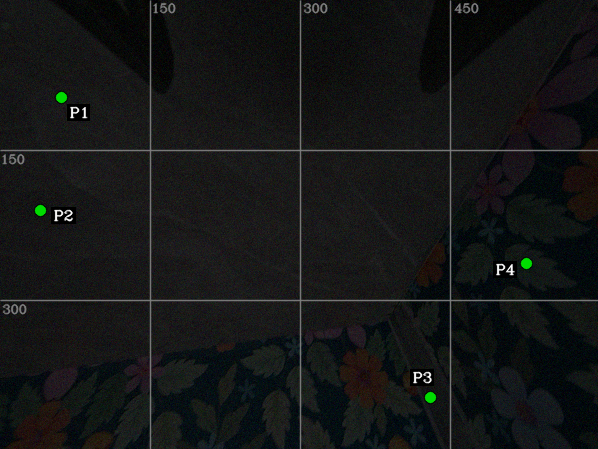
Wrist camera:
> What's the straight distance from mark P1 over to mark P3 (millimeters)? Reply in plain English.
It's about 586 millimetres.
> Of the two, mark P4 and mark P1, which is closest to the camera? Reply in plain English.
Mark P1, by the look of it.
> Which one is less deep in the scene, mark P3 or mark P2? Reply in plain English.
The closer one is mark P2.
